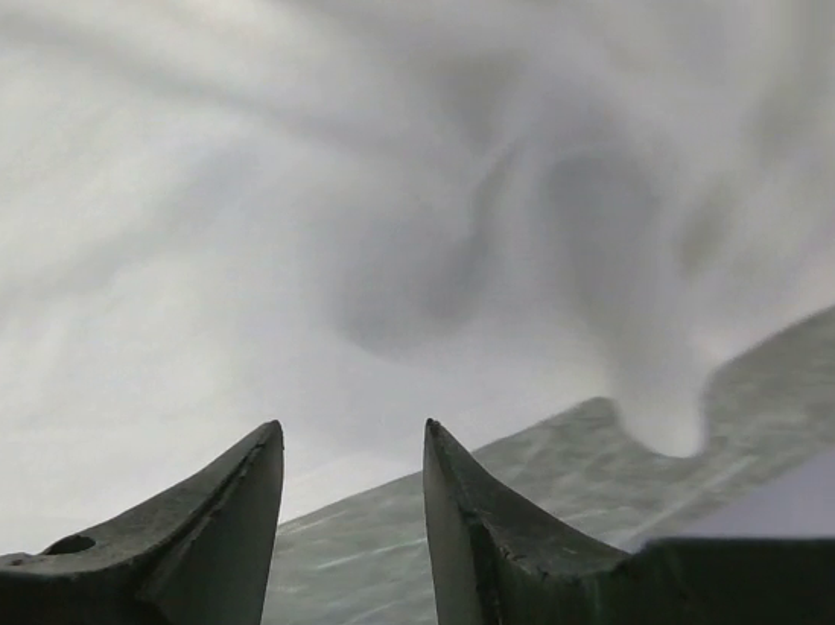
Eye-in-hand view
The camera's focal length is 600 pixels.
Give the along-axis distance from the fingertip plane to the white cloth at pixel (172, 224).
The along-axis distance from the fingertips to the white cloth at pixel (172, 224) works out to 39 mm.
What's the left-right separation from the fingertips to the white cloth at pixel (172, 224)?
I need to move sideways to line up with the white cloth at pixel (172, 224), and the move is 44 mm left.
